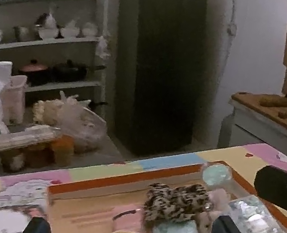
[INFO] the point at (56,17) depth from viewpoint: 192 centimeters
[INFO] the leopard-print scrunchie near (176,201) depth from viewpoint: 31 centimeters
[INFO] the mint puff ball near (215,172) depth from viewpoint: 38 centimeters
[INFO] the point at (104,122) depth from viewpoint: 111 centimeters
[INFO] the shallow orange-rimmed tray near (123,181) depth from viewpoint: 38 centimeters
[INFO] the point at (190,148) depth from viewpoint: 233 centimeters
